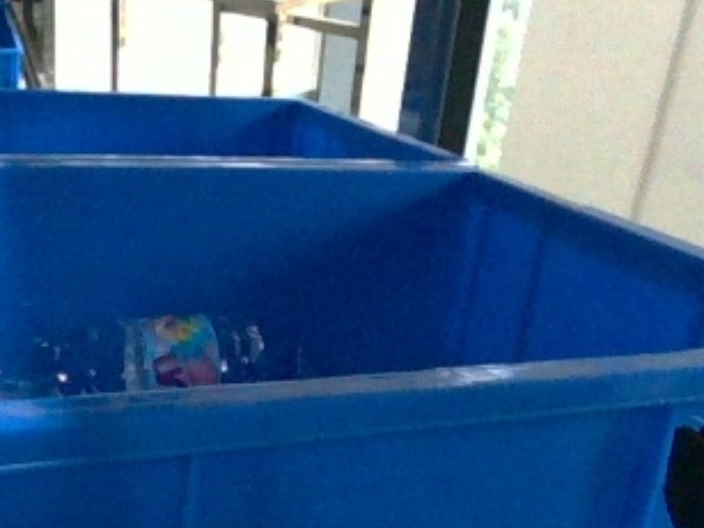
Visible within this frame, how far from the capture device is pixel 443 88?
862 mm

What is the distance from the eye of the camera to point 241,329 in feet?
2.017

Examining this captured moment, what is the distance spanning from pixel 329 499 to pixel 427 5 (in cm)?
65.0

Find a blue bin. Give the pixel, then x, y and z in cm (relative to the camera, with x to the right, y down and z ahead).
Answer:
(269, 441), at (-2.6, 5.5, 28.7)

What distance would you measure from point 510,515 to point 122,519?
0.491 ft

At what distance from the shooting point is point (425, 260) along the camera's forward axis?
2.391ft

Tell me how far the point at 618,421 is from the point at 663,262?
213mm

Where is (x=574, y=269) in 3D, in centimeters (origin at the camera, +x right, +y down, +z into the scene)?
(14.0, 0.3, 61.8)

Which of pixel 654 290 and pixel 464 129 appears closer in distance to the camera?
pixel 654 290

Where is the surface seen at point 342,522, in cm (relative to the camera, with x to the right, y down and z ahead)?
(-0.4, 8.8, 31.9)

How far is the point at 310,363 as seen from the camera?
0.713m

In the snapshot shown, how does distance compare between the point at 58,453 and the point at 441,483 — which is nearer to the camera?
the point at 58,453

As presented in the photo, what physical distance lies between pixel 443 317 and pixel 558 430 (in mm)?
386

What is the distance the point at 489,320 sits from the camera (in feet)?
2.281

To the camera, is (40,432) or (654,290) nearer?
(40,432)

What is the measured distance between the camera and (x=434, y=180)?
2.345 ft

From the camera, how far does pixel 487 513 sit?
0.350 metres

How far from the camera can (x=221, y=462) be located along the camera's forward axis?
0.941ft
